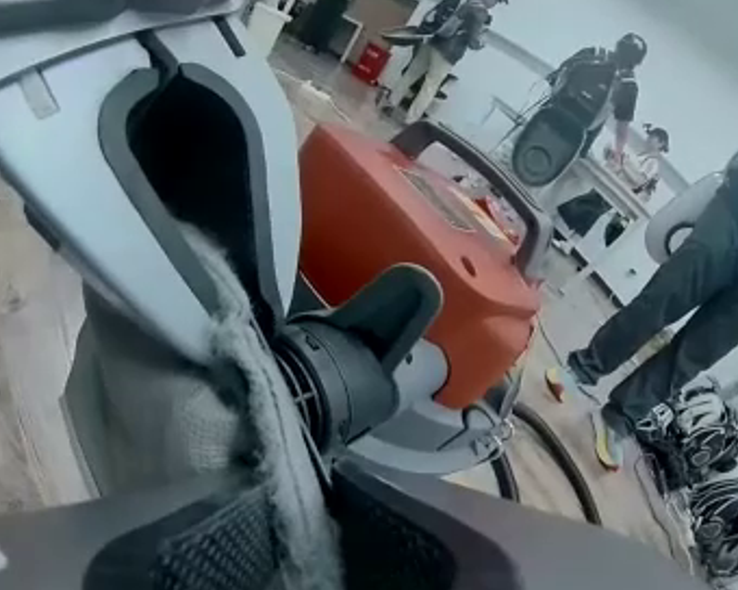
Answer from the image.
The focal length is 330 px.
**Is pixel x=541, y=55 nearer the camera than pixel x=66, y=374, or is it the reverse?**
pixel x=66, y=374

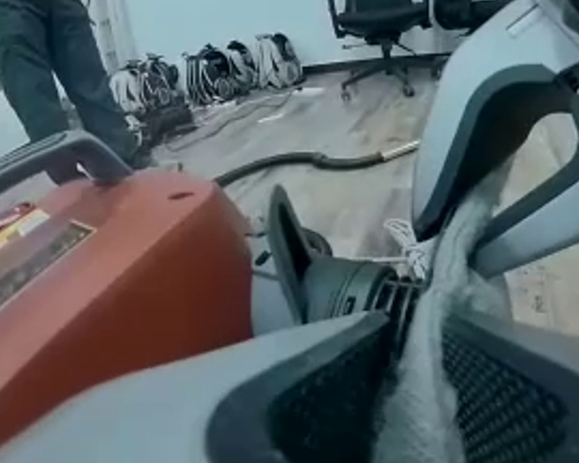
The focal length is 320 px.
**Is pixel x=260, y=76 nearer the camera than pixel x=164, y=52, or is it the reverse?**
pixel x=260, y=76

